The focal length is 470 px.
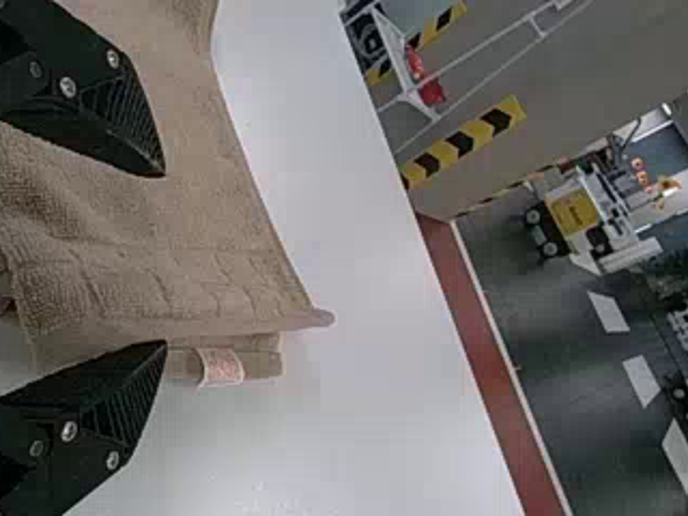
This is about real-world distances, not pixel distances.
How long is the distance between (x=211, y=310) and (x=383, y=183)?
1.081 ft

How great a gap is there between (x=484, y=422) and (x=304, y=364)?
0.25 meters

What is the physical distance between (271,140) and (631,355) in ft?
24.09

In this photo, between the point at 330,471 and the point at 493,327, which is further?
the point at 493,327

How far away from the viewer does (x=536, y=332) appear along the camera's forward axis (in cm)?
377.7

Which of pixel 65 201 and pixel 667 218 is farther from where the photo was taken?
pixel 667 218

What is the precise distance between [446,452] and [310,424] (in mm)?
160

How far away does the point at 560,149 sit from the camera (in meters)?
2.52

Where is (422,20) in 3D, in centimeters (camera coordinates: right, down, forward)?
(40.4, -123.0, 240.5)

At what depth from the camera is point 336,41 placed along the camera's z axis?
0.64 meters

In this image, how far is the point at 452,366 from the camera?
48.2 cm

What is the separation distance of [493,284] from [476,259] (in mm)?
235

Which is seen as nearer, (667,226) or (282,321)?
(282,321)

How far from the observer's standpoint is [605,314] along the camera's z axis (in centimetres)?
633.8

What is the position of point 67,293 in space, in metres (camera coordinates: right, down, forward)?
(-0.125, 0.016, 0.208)

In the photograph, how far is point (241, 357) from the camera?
270 mm

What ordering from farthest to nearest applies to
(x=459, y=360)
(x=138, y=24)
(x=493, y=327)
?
(x=493, y=327), (x=459, y=360), (x=138, y=24)

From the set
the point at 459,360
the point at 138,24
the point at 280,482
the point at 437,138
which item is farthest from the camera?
the point at 437,138

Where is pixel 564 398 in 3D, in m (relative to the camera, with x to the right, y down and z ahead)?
(1.680, 1.075, 3.578)

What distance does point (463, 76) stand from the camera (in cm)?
223.6

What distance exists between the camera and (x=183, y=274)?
267 millimetres

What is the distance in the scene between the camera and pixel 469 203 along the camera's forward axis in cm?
287.1

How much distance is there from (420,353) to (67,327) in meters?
0.32
